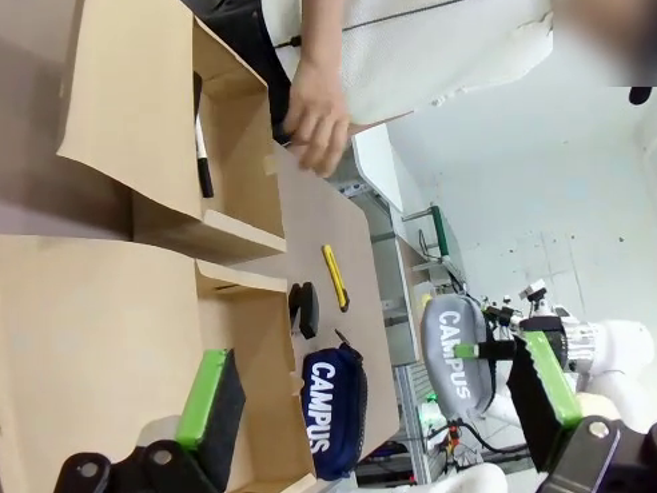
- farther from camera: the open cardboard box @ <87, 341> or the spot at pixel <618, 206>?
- The spot at pixel <618, 206>.
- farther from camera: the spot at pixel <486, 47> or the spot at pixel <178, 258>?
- The spot at pixel <486, 47>.
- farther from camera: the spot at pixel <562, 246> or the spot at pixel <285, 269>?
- The spot at pixel <562, 246>.
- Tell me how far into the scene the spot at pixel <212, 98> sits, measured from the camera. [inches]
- 25.5 in.
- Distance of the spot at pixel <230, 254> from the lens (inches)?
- 22.4 in.
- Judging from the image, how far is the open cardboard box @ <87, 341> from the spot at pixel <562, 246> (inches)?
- 147.8 in.
